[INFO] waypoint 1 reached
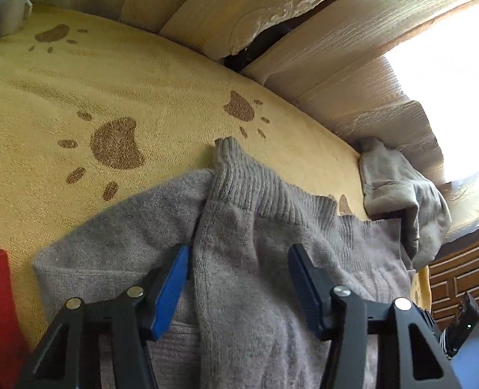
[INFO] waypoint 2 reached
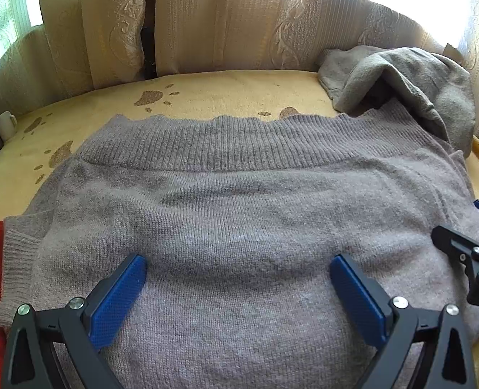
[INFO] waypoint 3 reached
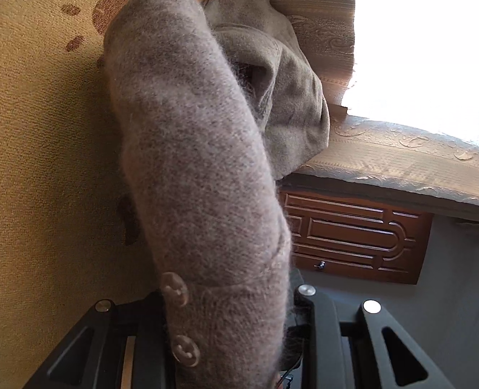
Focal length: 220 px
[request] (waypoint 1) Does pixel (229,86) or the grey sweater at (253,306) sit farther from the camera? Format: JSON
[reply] {"estimate": "pixel (229,86)"}
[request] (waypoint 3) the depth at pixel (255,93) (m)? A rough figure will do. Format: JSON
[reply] {"estimate_m": 0.20}
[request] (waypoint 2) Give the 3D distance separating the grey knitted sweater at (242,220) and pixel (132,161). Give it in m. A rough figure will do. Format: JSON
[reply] {"estimate_m": 0.09}
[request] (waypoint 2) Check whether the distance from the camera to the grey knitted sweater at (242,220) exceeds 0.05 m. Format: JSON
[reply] {"estimate": true}
